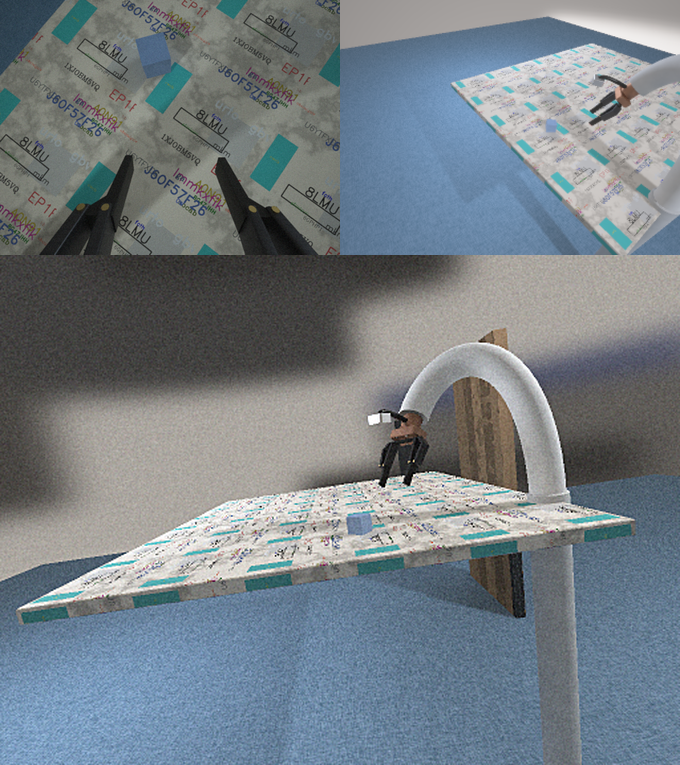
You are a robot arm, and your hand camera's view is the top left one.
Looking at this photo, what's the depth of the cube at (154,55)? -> approximately 202mm
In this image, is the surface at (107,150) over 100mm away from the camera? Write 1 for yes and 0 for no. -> 1
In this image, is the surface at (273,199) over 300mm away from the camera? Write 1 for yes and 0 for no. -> 0
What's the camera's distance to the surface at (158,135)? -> approximately 232mm
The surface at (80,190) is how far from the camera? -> approximately 226mm
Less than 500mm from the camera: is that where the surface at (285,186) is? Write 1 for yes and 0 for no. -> 1
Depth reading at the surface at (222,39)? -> approximately 246mm
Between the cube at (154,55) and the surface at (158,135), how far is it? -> approximately 115mm
